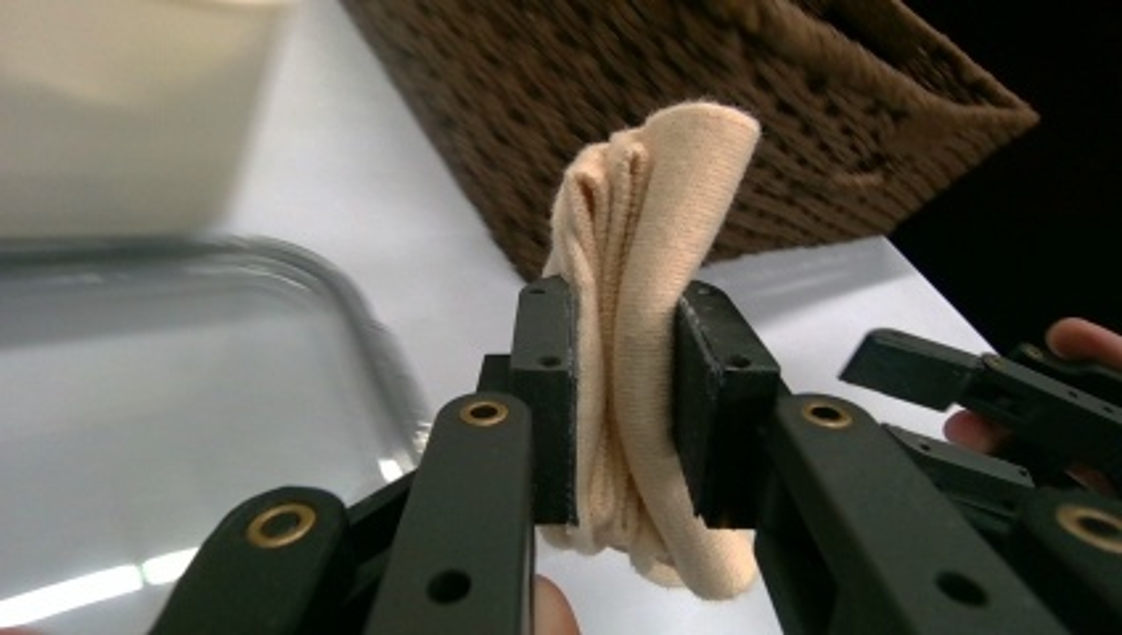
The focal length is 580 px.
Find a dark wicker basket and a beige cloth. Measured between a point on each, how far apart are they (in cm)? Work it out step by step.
Dark wicker basket: at (525, 75), depth ~ 20.1 cm
Beige cloth: at (649, 189), depth ~ 9.7 cm
Difference across the image ~ 6.9 cm
Depth difference = 20.1 - 9.7 = 10.4 cm
Total distance = sqrt(difference across the image**2 + depth difference**2) = sqrt(6.9**2 + 10.4**2) = 12.5 cm
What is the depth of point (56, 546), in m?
0.107
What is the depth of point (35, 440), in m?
0.115
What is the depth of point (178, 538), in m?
0.116
